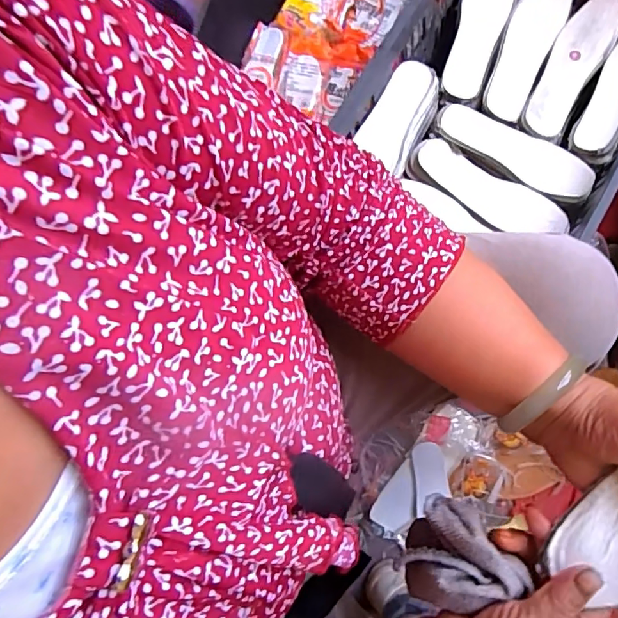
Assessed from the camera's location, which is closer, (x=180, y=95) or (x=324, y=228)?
(x=180, y=95)

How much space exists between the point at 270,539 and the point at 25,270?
0.566 feet

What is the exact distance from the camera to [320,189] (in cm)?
30.2

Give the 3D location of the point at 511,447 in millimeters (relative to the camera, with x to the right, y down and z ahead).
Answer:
(320, 219, 736)

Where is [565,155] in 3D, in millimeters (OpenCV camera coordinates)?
(345, -206, 621)

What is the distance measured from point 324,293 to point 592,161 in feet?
1.594

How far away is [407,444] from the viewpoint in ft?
2.508

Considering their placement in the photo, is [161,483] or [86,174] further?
[161,483]

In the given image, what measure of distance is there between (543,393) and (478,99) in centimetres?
53.8

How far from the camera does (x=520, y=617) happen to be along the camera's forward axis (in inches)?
10.64

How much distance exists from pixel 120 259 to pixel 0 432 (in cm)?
7.0

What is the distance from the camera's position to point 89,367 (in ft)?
0.641

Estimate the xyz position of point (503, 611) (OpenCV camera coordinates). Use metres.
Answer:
(0.118, 0.183, 0.281)

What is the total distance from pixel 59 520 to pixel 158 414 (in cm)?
5.0

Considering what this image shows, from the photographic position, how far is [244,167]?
0.259m

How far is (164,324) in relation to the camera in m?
0.220

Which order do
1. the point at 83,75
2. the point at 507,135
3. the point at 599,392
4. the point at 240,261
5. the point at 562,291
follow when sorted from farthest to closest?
the point at 507,135 → the point at 562,291 → the point at 599,392 → the point at 240,261 → the point at 83,75

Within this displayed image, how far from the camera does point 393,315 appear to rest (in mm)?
327

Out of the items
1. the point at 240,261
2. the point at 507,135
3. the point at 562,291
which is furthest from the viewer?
the point at 507,135

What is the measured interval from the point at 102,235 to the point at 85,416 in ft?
0.220

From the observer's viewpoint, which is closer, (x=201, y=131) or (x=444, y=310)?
(x=201, y=131)

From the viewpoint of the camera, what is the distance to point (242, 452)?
10.01 inches

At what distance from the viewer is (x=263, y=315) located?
267 millimetres
